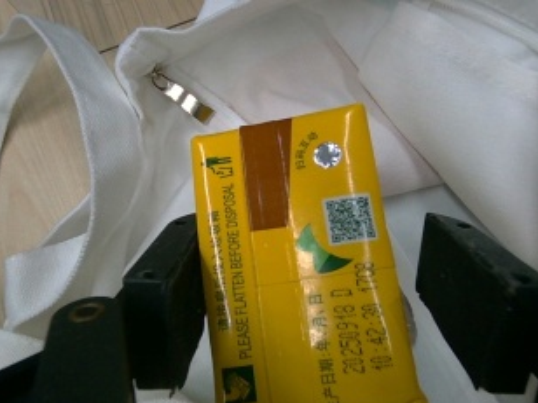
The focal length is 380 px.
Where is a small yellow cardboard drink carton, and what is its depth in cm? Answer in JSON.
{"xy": [313, 358], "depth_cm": 7.7}
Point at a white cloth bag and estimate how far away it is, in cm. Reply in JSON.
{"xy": [498, 84], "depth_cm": 16.3}
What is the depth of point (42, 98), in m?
0.214
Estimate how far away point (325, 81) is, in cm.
19.7
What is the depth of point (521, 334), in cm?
6.5
